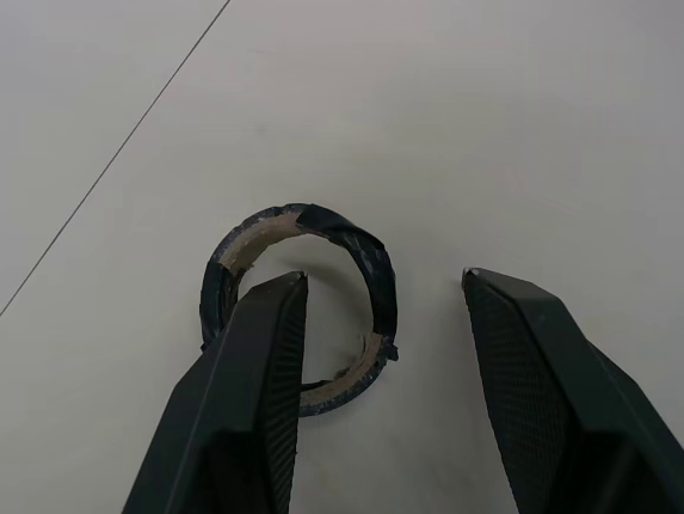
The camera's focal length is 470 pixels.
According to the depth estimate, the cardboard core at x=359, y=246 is 8.9 cm from the camera.
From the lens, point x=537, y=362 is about 6.3 cm away.
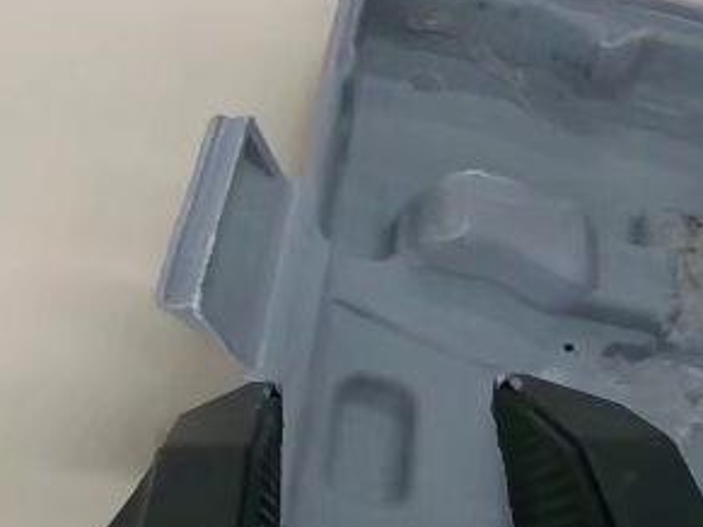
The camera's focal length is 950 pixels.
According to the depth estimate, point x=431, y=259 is 17.6 cm from the camera.
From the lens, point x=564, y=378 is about 16.7 cm away.
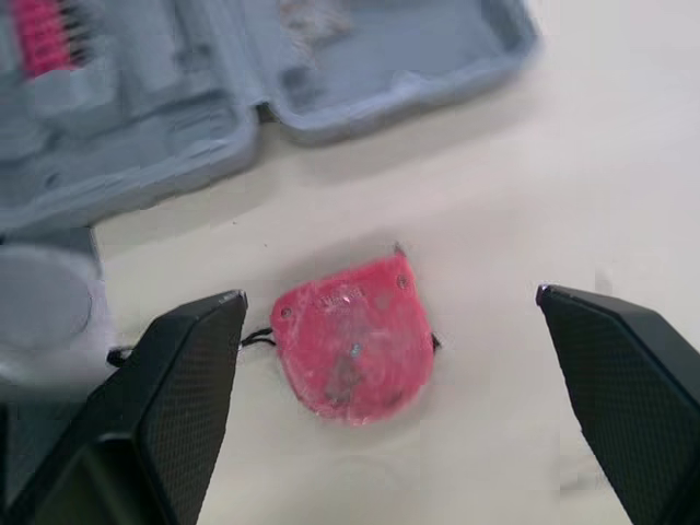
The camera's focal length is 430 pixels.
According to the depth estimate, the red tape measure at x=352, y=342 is 15.5 cm from the camera.
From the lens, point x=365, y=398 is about 15.1 cm away.
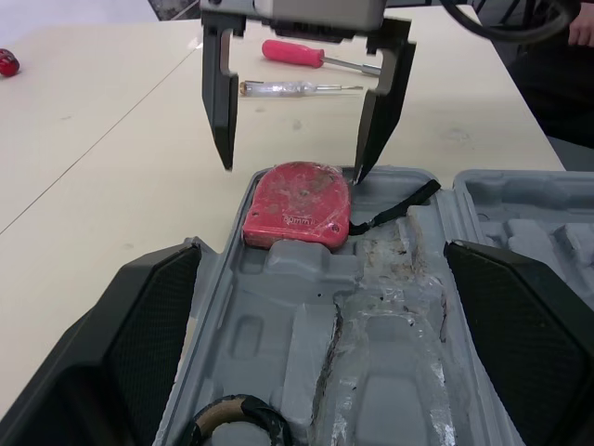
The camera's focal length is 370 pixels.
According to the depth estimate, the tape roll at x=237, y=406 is 14.5 cm from the camera.
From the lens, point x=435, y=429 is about 13.7 cm away.
